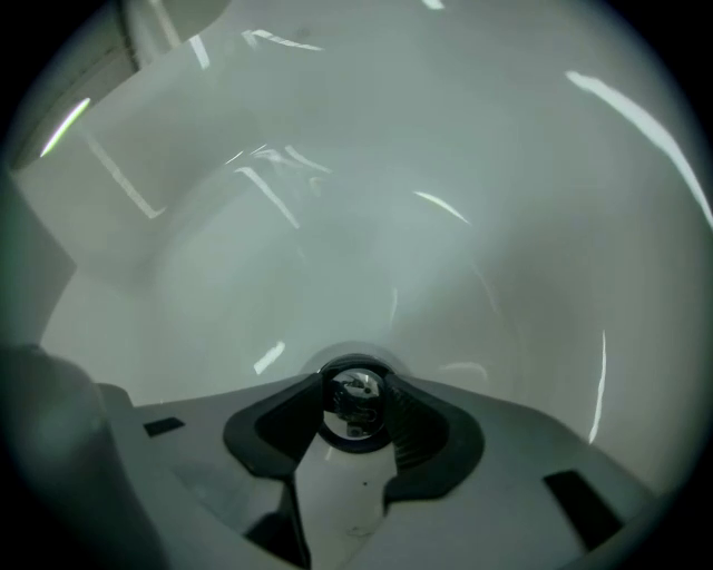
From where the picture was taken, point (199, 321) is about 18.1 cm away.
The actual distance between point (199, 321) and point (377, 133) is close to 34.9 cm.
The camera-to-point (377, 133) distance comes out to 17.5 cm.
